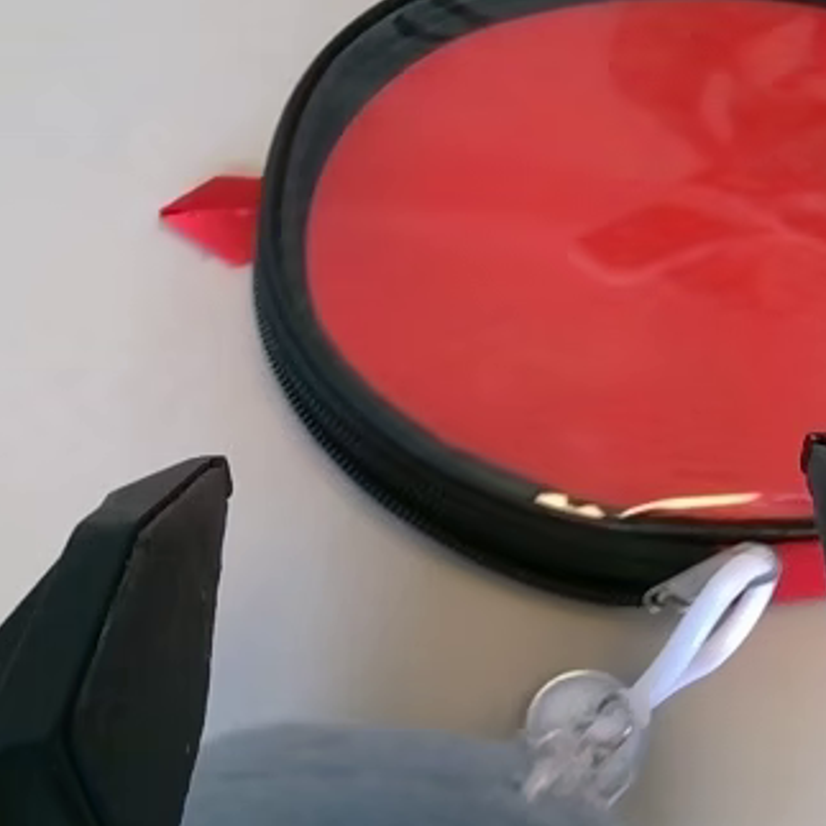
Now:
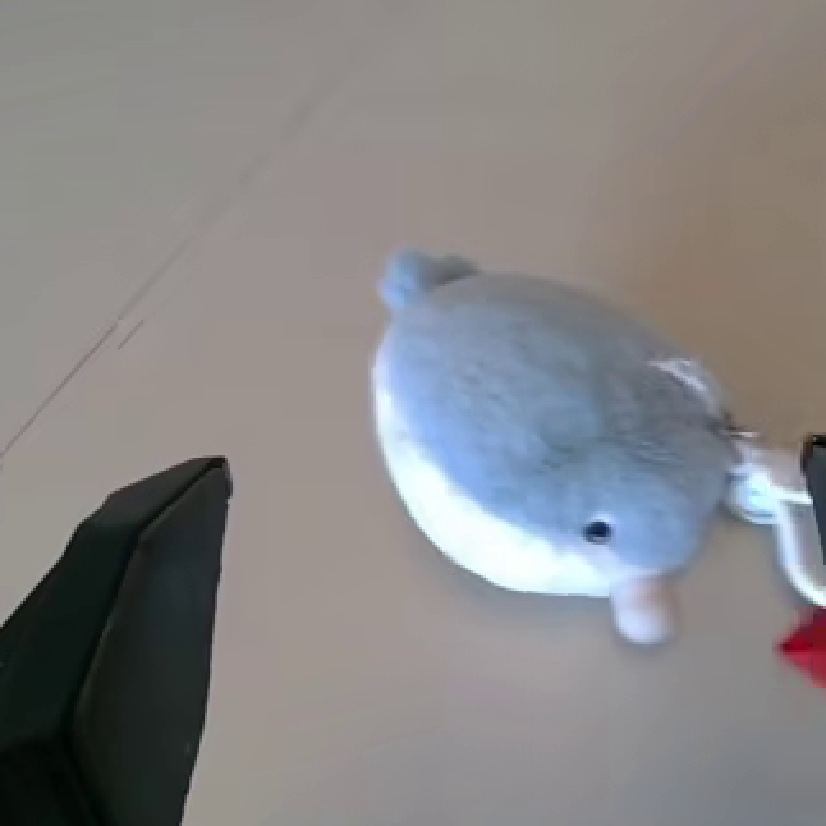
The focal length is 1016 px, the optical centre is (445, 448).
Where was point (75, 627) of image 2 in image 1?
on the gripper
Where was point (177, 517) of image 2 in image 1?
on the gripper
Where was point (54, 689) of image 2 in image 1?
on the gripper
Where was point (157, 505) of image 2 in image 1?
on the gripper
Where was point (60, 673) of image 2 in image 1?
on the gripper
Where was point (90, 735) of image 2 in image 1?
on the gripper
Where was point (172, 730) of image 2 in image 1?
on the gripper
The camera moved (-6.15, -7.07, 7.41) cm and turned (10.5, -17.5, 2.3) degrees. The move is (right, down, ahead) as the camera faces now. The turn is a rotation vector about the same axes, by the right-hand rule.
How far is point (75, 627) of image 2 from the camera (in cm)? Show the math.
Same point in image 1: it moves with the camera, so can't triangulate
Depth ≈ 8.8 cm
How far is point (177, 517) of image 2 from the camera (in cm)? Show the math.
Same point in image 1: it moves with the camera, so can't triangulate
Depth ≈ 10.8 cm
